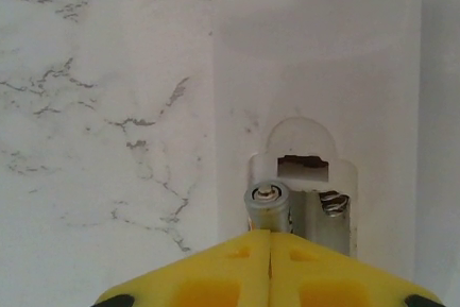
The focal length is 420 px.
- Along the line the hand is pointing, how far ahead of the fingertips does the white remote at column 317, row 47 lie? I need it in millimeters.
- approximately 16 mm
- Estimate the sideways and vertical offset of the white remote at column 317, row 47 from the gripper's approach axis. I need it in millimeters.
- 10 mm right; 43 mm up
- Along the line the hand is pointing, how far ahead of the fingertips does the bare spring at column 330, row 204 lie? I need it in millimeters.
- approximately 8 mm
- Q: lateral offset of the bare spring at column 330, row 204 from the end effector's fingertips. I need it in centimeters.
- 1.4 cm right
